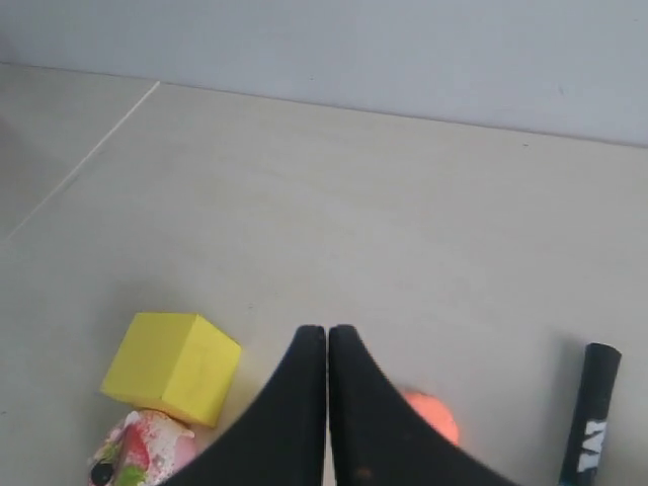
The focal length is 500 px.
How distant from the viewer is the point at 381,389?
0.283ft

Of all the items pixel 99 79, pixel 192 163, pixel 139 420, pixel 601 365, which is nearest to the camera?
pixel 601 365

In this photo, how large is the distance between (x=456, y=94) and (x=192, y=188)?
0.990 feet

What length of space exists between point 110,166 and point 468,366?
0.555 m

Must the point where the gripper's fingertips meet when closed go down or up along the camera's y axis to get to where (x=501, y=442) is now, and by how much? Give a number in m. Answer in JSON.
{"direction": "down", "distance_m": 0.086}

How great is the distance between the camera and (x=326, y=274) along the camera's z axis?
401 millimetres

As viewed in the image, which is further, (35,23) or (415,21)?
(35,23)

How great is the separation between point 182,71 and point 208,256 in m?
0.341

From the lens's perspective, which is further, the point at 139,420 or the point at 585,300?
the point at 139,420

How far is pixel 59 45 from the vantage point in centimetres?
92.8

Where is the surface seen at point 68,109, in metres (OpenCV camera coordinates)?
(-0.442, -0.198, 0.877)

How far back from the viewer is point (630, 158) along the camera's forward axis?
35.0cm

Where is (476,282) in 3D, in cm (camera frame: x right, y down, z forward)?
(10.4, 4.0, 33.9)

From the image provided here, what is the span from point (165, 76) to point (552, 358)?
66.0 centimetres

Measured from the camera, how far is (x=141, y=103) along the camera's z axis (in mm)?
761

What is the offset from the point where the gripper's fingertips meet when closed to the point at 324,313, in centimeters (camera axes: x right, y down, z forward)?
(0.0, 3.5, 25.9)

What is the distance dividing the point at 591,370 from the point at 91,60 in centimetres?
90.8

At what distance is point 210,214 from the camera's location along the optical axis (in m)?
0.518

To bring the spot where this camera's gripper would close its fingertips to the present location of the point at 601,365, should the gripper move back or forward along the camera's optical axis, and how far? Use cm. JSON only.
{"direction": "forward", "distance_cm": 14.5}

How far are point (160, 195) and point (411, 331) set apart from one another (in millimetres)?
364

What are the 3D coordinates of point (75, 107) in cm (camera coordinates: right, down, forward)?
(-42.6, -19.9, 86.9)

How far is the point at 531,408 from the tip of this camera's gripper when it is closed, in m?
0.207

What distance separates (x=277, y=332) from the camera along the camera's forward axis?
38.7 cm

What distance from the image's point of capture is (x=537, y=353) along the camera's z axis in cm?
29.5

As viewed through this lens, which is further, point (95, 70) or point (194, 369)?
point (95, 70)

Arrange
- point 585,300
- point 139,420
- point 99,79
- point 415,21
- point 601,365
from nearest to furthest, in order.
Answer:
point 601,365 < point 585,300 < point 139,420 < point 415,21 < point 99,79

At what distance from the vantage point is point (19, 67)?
118.3 centimetres
